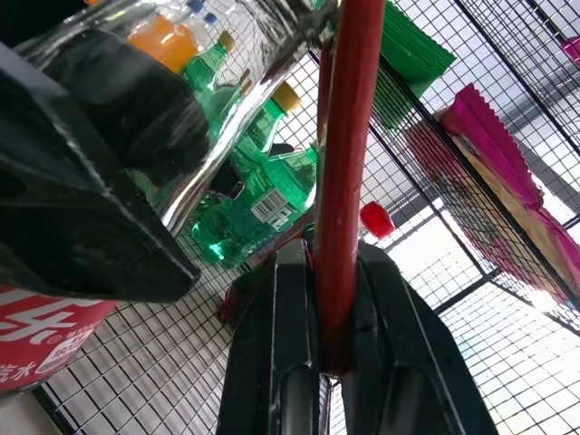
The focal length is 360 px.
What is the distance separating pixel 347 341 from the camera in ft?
0.22

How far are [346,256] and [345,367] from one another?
0.072ft

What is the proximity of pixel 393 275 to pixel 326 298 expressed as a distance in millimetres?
16

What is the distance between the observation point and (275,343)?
6.0 centimetres

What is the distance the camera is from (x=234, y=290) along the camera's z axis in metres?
0.32

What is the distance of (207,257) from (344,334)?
270mm

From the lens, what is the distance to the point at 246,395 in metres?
0.06

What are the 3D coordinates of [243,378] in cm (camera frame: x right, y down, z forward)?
(-0.7, 2.6, 5.8)

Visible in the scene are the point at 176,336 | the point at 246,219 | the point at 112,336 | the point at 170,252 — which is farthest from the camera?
the point at 246,219

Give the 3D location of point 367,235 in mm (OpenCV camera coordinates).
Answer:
(63, 14, 277)

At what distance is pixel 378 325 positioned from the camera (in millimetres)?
64

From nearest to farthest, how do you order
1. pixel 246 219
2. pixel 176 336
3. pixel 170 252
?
pixel 170 252, pixel 176 336, pixel 246 219

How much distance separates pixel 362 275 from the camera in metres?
0.07

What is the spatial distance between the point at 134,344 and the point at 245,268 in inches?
6.50

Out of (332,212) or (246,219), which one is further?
(246,219)

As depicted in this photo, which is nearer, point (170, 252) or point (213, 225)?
point (170, 252)

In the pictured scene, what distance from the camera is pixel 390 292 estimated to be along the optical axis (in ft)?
0.22

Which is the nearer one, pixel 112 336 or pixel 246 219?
pixel 112 336

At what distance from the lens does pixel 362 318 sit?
0.07m

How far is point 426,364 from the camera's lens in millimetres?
57

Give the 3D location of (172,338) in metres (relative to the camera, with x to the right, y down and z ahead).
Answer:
(-0.073, 0.078, 0.227)
